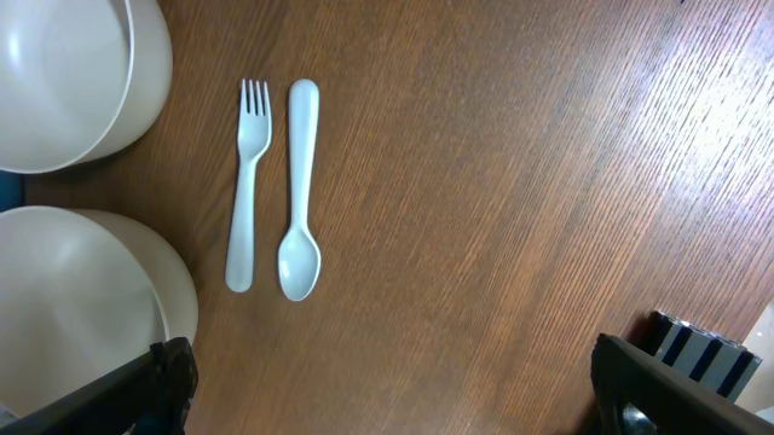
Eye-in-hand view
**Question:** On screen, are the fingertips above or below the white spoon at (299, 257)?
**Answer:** The fingertips appear below the white spoon at (299, 257) in the image.

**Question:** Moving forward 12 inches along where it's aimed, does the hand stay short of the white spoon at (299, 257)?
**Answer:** No

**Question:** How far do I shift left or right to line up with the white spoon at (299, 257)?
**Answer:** The arm's lateral step to align the jaws with the white spoon at (299, 257) is 6.5 centimetres left.

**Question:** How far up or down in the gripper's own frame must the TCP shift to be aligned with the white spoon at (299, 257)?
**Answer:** The TCP, moving up or down in the gripper's own frame to center on the white spoon at (299, 257), needs to go 8.1 centimetres down.

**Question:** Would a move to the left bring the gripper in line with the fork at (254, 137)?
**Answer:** Yes

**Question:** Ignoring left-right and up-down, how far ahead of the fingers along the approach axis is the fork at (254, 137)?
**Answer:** The fingertips would come level with the fork at (254, 137) after a forward move of 21.3 centimetres.

